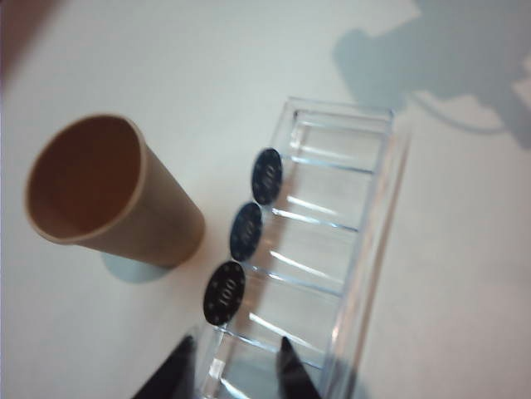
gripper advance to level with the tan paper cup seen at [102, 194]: 14.1 centimeters
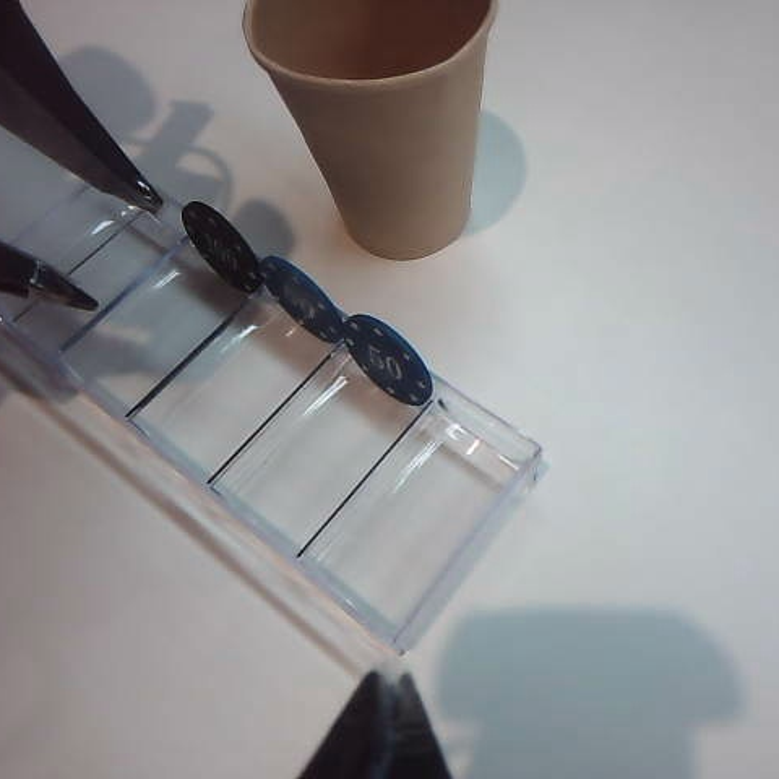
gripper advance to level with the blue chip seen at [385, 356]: 15.1 centimeters
